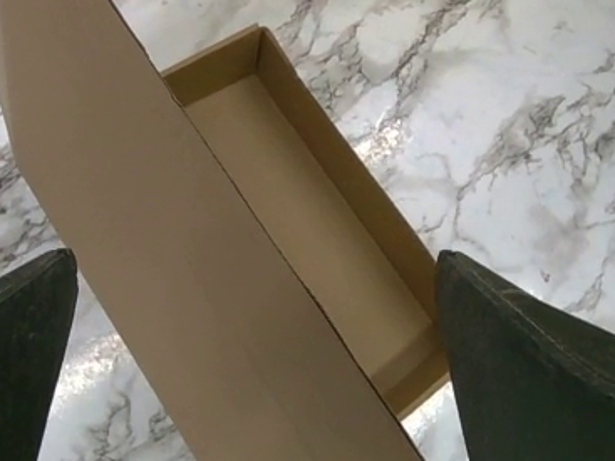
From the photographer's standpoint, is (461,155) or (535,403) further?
(461,155)

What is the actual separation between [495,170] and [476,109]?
52mm

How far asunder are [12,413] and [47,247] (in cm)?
34.9

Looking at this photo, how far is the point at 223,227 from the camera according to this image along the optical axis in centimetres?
19.2

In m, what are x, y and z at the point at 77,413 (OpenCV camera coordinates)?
(-0.148, 0.117, 0.424)

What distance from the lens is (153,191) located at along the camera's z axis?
22.6 centimetres

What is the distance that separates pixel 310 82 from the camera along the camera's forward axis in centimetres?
50.4

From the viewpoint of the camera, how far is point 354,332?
0.469m

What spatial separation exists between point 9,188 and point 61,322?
34.3cm

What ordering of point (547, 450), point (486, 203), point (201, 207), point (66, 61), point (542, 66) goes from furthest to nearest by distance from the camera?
point (542, 66) → point (486, 203) → point (66, 61) → point (201, 207) → point (547, 450)

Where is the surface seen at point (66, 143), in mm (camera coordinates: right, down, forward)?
(-108, -39, 287)

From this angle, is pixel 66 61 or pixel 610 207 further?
pixel 610 207

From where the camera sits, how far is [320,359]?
0.183m

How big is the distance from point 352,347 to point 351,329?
1.3 cm

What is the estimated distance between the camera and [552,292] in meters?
0.506

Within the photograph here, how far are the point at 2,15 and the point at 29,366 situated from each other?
193mm

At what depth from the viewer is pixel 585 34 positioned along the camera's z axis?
22.24 inches

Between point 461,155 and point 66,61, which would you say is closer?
point 66,61

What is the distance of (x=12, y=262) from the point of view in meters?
0.434

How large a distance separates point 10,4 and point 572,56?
0.468 meters

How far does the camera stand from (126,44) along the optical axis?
0.178 meters

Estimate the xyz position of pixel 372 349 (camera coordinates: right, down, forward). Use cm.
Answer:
(4.5, 8.3, 46.9)

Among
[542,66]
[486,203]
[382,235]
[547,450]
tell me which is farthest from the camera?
[542,66]
